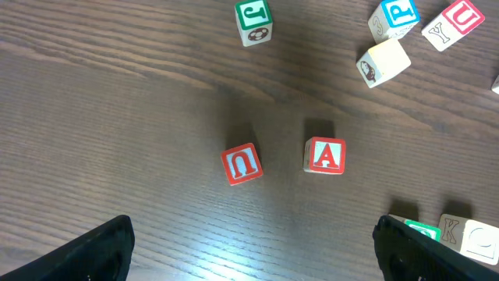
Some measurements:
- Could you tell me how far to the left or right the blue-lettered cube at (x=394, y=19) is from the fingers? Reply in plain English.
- Roughly 13.3 centimeters to the right.
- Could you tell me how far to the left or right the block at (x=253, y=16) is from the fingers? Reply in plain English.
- Roughly 0.3 centimeters to the right.
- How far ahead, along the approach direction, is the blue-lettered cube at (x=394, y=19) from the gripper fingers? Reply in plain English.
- It's 18.9 centimeters.
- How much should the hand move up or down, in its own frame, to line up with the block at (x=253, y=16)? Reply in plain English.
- Move 7.2 centimeters up.
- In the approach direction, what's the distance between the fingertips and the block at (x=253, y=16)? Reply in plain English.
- Around 19.3 centimeters forward.
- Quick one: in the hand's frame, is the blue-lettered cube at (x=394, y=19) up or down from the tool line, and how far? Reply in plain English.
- Nudge it 7.1 centimeters up.
